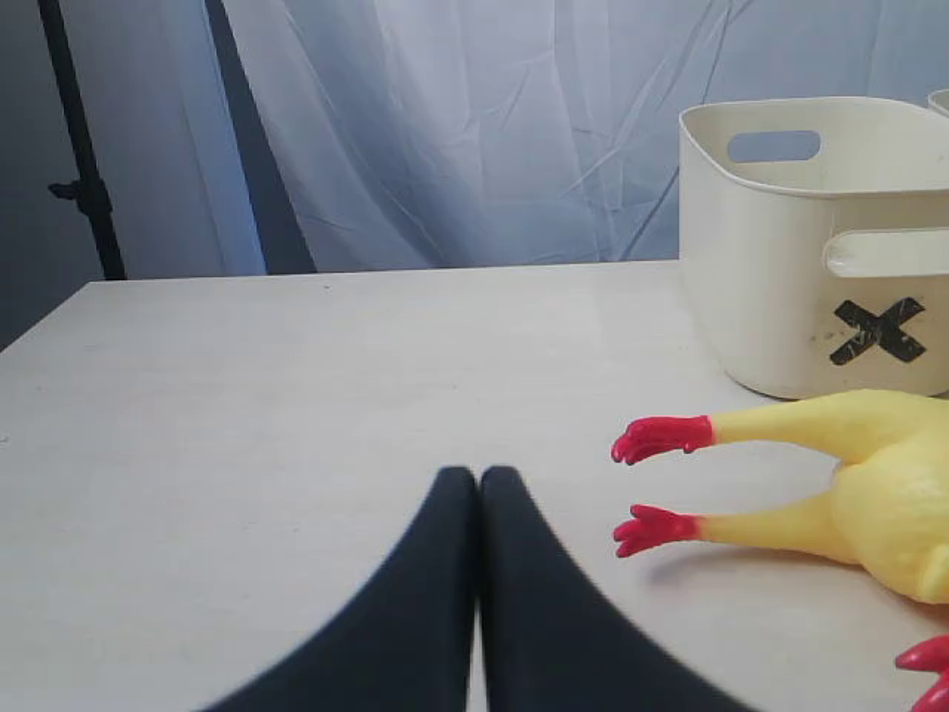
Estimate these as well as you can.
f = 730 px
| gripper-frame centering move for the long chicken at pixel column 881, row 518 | Right 0.167 m; down 0.110 m. |
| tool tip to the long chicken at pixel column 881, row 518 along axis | 0.156 m. |
